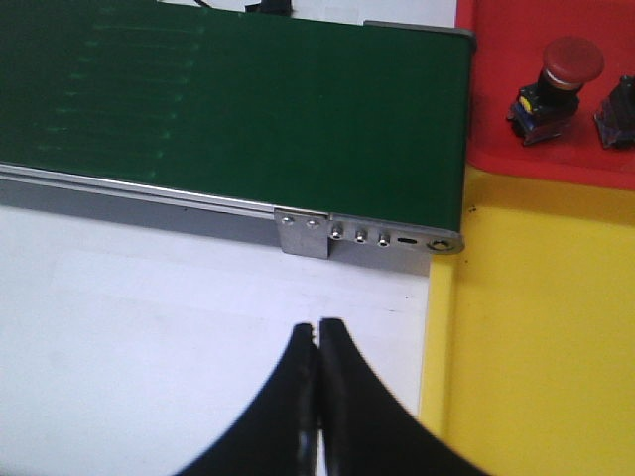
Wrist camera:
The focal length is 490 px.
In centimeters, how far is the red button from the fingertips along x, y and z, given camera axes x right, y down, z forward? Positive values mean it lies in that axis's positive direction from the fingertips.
[16.2, -13.8, 19.6]
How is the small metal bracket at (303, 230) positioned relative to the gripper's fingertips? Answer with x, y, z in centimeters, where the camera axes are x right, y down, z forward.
[-1.0, -3.0, 18.9]
